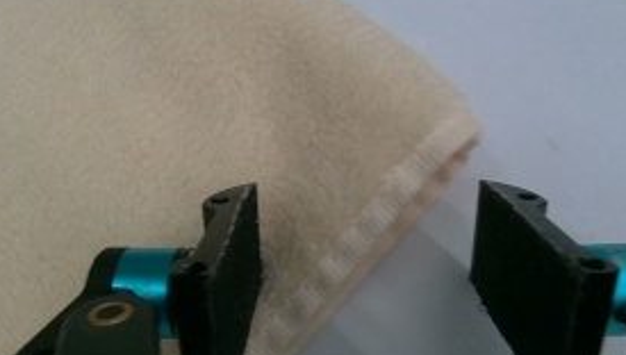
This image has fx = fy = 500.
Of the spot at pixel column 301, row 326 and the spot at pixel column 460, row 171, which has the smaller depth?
spot at pixel column 301, row 326
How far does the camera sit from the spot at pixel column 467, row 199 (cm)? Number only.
11.3
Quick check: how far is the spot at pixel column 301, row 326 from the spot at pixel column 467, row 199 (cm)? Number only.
5.0
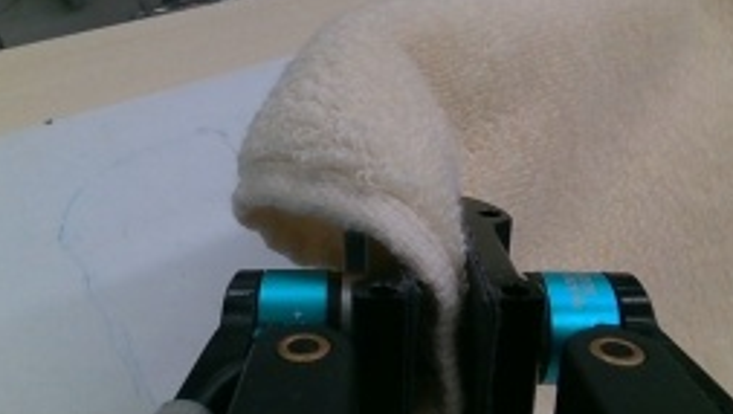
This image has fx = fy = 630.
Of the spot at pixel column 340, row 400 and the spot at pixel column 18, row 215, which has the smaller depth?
spot at pixel column 340, row 400
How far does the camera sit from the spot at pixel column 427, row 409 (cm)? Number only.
9.0
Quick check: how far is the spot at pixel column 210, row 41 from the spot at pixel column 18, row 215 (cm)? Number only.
13.4
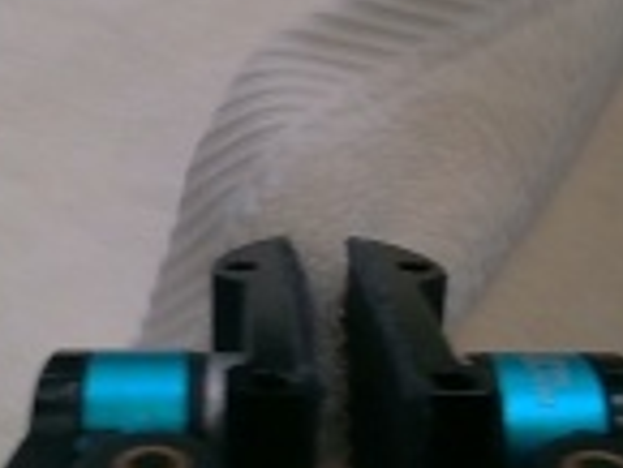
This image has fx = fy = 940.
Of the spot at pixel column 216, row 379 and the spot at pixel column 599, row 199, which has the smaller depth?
spot at pixel column 216, row 379
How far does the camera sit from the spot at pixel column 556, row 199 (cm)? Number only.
27.3
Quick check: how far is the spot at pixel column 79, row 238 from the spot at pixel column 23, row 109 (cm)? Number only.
6.1
